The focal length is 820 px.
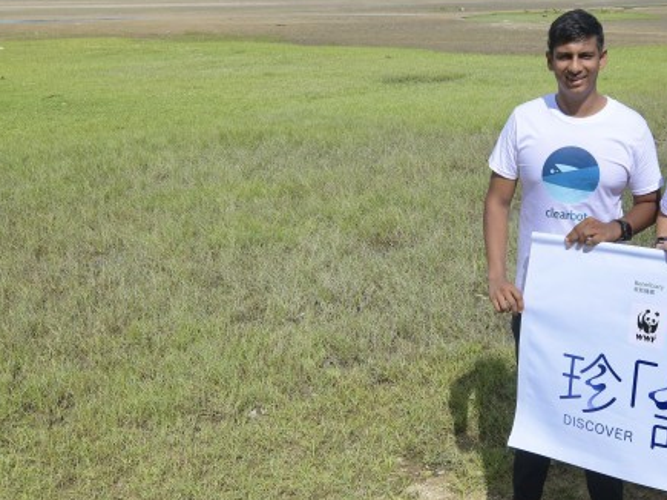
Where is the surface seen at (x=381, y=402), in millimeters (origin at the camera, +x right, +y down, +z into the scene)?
(308, 926, 5084)

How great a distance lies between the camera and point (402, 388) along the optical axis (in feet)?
17.1

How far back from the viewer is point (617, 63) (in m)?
21.5

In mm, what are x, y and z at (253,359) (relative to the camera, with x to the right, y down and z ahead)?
(-506, 725, 5704)

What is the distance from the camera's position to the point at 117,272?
744cm

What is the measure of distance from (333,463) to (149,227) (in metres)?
4.98

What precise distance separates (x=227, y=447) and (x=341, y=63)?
20492mm

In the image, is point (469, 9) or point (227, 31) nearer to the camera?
point (227, 31)

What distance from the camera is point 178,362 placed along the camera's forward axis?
5704 mm

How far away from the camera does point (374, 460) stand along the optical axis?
4.47m

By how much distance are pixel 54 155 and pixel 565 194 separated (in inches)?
406

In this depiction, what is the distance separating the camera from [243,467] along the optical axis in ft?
14.7

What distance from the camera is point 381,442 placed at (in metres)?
4.65

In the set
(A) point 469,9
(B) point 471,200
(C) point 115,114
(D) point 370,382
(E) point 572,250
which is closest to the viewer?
(E) point 572,250

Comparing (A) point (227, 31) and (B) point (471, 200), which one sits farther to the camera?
(A) point (227, 31)

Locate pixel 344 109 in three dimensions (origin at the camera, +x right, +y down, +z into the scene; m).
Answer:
(0.24, -2.67, 15.51)

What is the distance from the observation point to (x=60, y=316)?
260 inches

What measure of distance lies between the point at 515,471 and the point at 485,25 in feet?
128

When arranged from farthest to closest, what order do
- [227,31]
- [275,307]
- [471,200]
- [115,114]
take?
[227,31] > [115,114] > [471,200] > [275,307]

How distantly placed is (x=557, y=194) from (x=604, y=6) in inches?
2419

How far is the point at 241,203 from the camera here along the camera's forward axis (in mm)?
9521

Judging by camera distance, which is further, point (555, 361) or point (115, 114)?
point (115, 114)

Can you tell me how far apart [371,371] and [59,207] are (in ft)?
17.7
